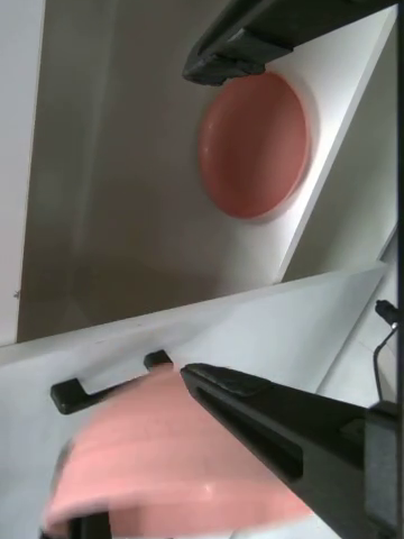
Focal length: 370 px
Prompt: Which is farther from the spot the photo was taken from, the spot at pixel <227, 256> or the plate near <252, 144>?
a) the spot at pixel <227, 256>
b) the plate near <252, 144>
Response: a) the spot at pixel <227, 256>

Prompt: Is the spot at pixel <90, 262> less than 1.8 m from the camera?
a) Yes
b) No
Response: a) Yes

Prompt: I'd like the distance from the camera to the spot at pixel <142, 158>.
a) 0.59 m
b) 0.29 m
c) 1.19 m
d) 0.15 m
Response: a) 0.59 m

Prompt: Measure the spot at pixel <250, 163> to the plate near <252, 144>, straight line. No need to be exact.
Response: 0.02 m.

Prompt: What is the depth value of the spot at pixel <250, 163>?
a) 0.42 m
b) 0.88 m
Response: a) 0.42 m

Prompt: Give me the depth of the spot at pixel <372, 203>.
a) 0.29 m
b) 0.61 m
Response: b) 0.61 m

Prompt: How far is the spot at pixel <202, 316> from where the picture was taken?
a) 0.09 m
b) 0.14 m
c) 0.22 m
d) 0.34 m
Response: d) 0.34 m

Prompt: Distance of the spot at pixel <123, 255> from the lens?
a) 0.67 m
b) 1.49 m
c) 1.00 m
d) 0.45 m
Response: a) 0.67 m

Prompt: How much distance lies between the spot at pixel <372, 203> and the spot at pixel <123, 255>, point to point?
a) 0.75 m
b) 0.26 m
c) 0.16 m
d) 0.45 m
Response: d) 0.45 m

